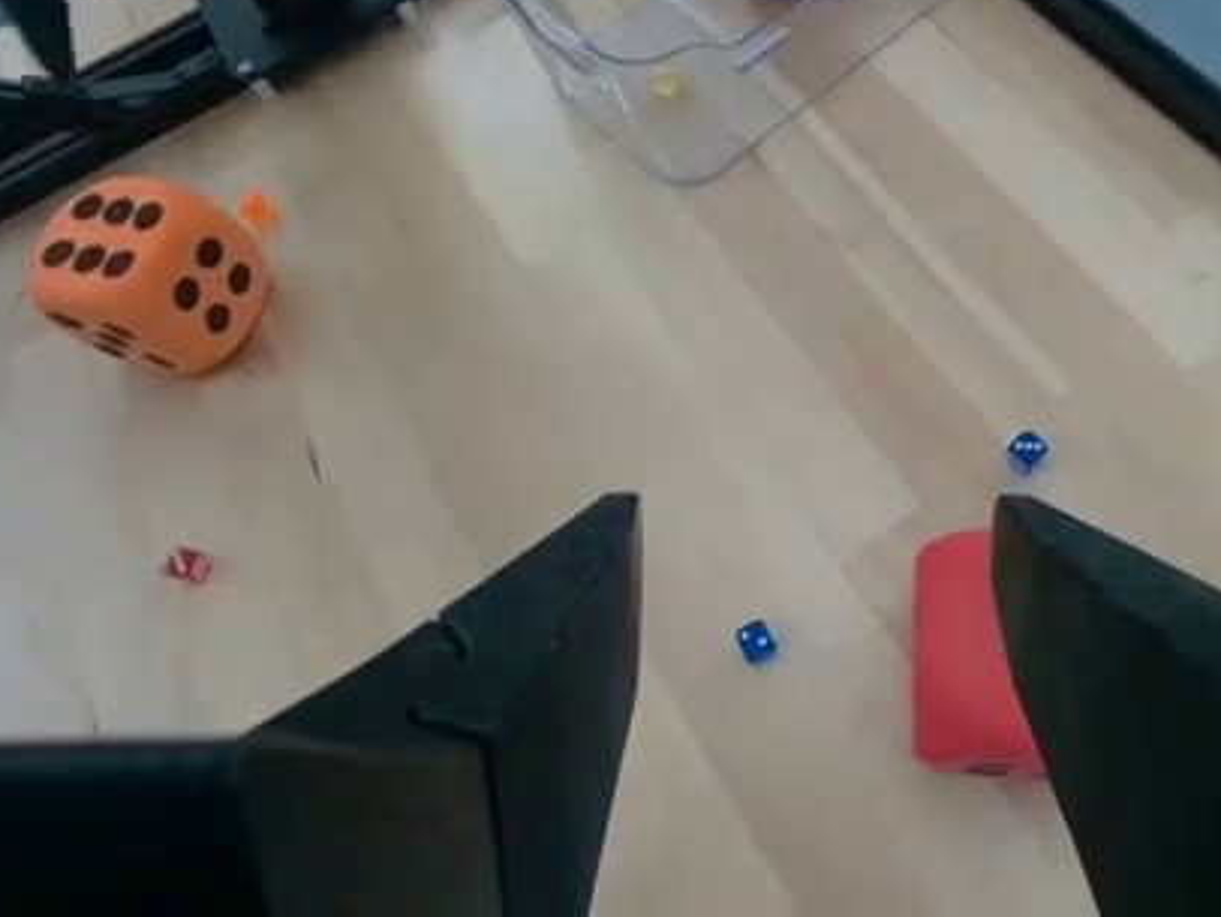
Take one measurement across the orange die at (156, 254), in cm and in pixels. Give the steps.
Real size ~ 9.3 cm
Opposite edges: (123, 355), (180, 184)
Size in the image = sqrt((180 - 123)**2 + (355 - 184)**2) = 180 px
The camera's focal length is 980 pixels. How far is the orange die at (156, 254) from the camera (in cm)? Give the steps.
Depth = focal length * real size / size in the image = 980 * 9.3 / 180 = 50.6 cm
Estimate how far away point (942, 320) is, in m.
0.488
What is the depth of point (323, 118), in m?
0.616
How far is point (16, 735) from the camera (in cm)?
45.6
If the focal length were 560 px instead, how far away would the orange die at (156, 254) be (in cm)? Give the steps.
Depth = focal length * real size / size in the image = 560 * 9.3 / 180 = 28.9 cm
